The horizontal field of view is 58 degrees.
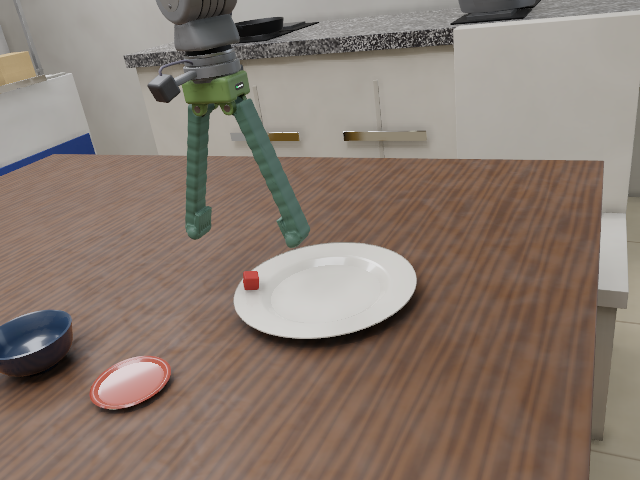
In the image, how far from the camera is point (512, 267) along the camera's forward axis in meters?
0.826

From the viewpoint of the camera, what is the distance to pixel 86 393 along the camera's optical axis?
69.3 cm

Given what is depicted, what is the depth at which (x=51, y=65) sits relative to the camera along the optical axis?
389.3cm

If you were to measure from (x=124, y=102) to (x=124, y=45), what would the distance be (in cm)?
37.4

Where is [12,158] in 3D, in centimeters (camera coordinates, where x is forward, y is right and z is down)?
(261.3, -139.7, -37.0)

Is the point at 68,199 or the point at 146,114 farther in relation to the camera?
the point at 146,114

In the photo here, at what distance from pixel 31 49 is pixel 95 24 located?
51.6cm

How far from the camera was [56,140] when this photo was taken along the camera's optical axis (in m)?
2.818

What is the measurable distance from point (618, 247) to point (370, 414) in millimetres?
1090

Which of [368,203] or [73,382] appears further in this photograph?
[368,203]

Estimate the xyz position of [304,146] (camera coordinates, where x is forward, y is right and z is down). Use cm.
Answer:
(258.9, -7.0, -42.1)

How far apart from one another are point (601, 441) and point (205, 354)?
1.196 m

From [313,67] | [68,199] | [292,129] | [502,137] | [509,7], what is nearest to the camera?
[68,199]

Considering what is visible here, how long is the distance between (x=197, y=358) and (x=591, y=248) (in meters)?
0.583

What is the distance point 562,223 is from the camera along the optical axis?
36.57 inches

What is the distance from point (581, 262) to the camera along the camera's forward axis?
2.669ft

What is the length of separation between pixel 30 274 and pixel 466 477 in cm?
83.5

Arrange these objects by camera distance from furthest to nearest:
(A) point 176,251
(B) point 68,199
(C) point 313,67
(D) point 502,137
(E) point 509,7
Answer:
(C) point 313,67 > (E) point 509,7 > (D) point 502,137 > (B) point 68,199 > (A) point 176,251

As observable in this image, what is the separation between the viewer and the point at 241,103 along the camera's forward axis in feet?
2.315

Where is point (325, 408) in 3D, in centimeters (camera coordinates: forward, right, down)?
(61.5, 0.6, 18.0)

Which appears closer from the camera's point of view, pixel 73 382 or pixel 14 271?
pixel 73 382

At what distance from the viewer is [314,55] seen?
2.376m

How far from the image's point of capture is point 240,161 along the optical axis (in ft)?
4.835
